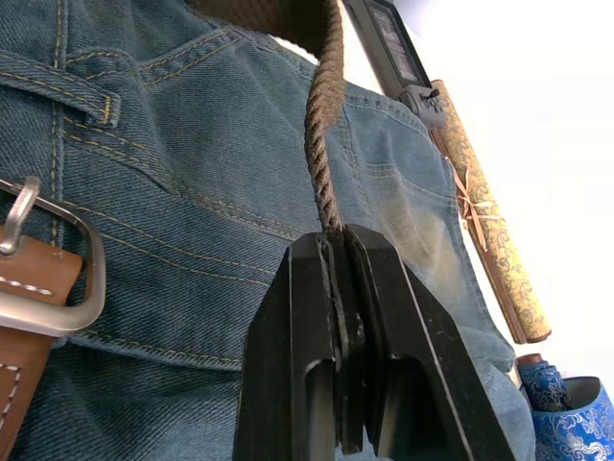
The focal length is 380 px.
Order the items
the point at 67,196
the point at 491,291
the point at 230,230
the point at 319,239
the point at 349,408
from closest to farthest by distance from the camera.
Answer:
the point at 349,408
the point at 319,239
the point at 67,196
the point at 230,230
the point at 491,291

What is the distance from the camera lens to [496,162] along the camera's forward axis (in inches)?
21.84

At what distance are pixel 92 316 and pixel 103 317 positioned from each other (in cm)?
1.0

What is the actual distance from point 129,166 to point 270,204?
73 mm

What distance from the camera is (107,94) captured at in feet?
0.425

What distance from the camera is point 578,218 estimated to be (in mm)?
521

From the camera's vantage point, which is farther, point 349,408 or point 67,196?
point 67,196

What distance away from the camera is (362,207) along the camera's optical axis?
0.874 ft

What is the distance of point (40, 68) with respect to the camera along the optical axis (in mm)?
112

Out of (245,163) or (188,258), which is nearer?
(188,258)

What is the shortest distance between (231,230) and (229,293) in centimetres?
2.9

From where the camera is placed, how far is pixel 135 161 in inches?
5.21

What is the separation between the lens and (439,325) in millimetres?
62

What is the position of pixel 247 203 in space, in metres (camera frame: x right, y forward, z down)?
(-0.027, 0.174, -0.010)

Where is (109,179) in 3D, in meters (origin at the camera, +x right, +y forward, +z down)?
(-0.064, 0.121, -0.015)

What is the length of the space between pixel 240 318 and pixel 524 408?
334 mm

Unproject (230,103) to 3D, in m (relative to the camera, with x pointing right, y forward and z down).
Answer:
(-0.038, 0.191, -0.063)

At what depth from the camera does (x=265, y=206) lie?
183 millimetres

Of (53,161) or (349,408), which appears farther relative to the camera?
(53,161)

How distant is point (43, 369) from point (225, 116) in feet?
0.435

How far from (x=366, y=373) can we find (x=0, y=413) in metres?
0.077

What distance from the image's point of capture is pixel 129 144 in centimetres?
13.2

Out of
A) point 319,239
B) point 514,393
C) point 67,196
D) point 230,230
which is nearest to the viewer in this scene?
point 319,239
